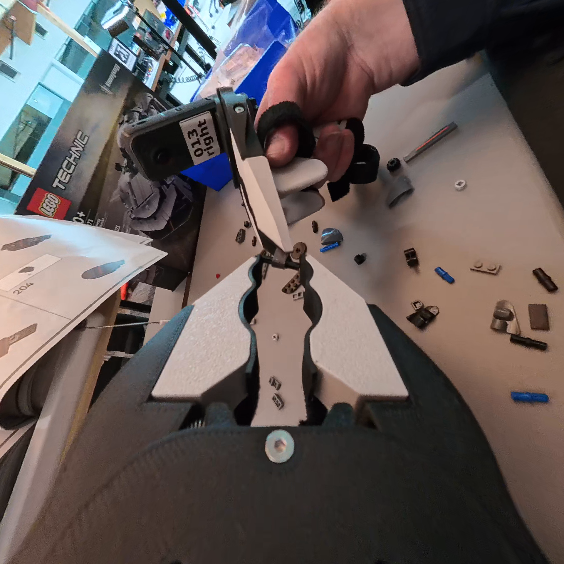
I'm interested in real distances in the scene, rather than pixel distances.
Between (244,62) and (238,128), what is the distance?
1.051 ft

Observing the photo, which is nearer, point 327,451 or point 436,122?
point 327,451

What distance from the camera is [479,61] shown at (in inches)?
9.05

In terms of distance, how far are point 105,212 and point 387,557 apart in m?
0.51

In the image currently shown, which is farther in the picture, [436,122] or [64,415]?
[436,122]

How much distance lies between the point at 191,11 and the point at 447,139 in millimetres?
4721

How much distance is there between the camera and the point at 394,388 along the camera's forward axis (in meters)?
0.06

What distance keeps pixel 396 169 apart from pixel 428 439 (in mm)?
269

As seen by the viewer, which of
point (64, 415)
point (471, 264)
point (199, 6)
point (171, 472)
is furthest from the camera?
point (199, 6)

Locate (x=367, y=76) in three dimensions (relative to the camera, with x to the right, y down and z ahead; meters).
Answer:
(0.067, -0.163, 0.188)

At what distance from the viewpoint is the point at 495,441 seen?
149 millimetres

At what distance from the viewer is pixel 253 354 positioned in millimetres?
75

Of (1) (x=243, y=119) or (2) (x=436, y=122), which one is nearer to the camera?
(1) (x=243, y=119)

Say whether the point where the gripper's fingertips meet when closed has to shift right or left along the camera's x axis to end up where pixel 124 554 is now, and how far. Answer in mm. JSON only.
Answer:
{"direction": "left", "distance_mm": 25}

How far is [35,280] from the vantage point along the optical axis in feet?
0.76

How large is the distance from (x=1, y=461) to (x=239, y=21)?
0.66m

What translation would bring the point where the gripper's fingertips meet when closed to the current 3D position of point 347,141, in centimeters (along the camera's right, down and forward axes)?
(5.4, -10.1, 4.4)

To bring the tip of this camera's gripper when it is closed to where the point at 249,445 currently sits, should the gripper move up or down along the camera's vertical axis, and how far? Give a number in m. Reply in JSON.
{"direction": "down", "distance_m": 0.049}

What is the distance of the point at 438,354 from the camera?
0.18m

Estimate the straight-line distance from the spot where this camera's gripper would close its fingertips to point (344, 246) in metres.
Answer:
0.14

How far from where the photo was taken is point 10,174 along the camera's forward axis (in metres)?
4.86

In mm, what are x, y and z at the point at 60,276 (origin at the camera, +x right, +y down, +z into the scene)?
(-225, -5, 240)

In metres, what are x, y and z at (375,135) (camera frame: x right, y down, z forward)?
(0.114, -0.177, 0.286)

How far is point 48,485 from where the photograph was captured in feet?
0.63

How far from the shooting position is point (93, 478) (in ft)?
0.16

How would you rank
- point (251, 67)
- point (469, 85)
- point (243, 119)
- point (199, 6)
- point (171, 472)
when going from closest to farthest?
point (171, 472) → point (243, 119) → point (469, 85) → point (251, 67) → point (199, 6)

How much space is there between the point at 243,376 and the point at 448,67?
36.3 centimetres
